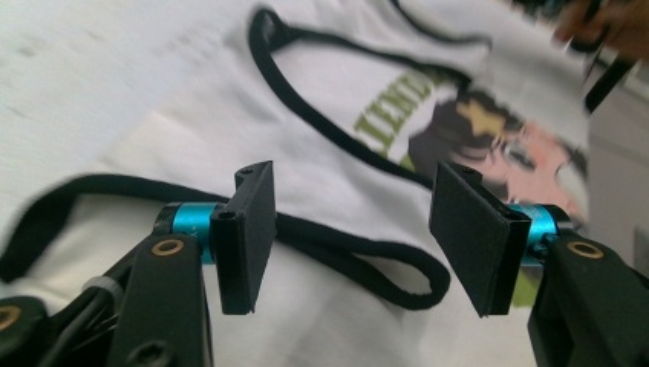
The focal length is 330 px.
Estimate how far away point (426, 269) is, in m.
0.14
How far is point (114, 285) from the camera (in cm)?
6.3
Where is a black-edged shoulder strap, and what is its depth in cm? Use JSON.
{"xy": [329, 245], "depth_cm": 13.9}
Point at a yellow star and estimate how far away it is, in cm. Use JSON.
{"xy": [487, 123], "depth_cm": 23.3}
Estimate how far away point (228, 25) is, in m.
0.22
